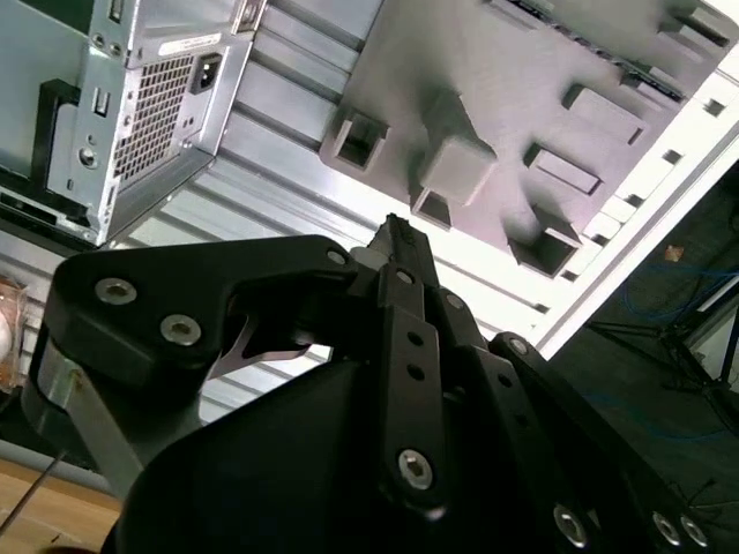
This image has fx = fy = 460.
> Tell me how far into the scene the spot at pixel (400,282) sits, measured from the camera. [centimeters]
roughly 12.3 centimetres
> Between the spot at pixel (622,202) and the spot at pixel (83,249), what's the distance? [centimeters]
roughly 37.0 centimetres
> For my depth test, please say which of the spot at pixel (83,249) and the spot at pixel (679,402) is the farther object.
the spot at pixel (679,402)
